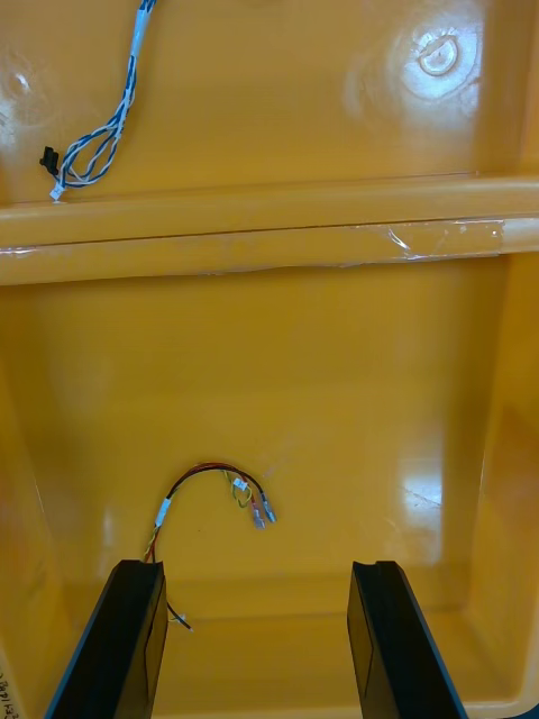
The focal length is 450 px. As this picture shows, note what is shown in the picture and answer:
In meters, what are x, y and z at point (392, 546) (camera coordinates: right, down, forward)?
(0.095, 0.134, 0.316)

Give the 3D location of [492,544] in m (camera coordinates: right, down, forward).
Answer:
(0.157, 0.125, 0.296)

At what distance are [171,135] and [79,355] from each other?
135 mm

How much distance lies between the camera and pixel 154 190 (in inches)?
9.30

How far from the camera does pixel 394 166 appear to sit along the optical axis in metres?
0.23

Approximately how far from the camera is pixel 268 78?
0.22 m

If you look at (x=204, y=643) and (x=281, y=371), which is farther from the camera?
(x=204, y=643)

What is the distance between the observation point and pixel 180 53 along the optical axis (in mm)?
216

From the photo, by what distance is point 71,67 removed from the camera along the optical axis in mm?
217

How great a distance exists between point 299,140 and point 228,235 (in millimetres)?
85

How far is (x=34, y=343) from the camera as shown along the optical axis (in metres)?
0.26

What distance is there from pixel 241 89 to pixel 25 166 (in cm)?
12.0

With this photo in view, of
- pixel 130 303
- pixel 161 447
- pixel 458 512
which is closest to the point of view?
pixel 130 303

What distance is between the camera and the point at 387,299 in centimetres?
25.8

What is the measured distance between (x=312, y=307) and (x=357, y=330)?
3.1cm

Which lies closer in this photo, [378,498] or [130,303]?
[130,303]

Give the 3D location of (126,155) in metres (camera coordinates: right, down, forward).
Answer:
(-0.070, -0.107, 0.231)

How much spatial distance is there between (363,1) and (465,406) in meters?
0.23

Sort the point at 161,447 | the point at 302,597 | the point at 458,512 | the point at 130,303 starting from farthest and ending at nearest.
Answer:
1. the point at 302,597
2. the point at 458,512
3. the point at 161,447
4. the point at 130,303

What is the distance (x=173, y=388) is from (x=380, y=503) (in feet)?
0.53

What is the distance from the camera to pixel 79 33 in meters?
0.21

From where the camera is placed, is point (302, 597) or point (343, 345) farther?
point (302, 597)

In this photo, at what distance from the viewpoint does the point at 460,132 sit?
0.755 ft
